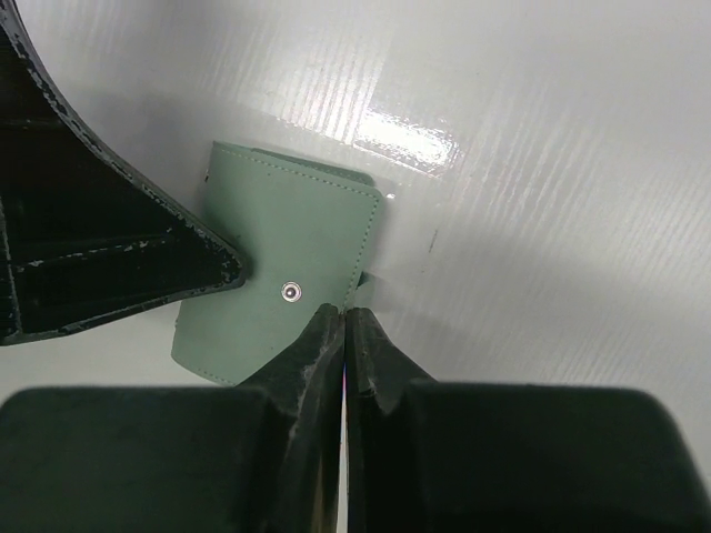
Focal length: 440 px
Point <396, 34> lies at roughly 18.0 cm from the camera.
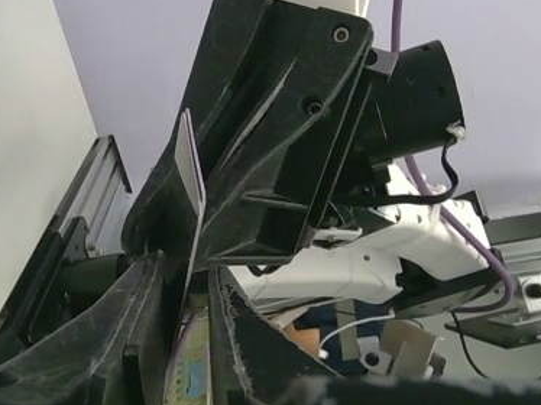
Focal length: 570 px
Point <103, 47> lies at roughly 72.1 cm from the camera.
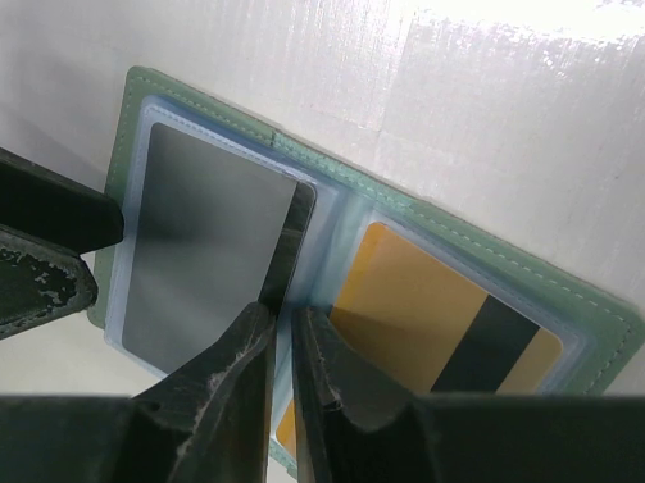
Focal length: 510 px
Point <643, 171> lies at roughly 10.7 cm from the camera.
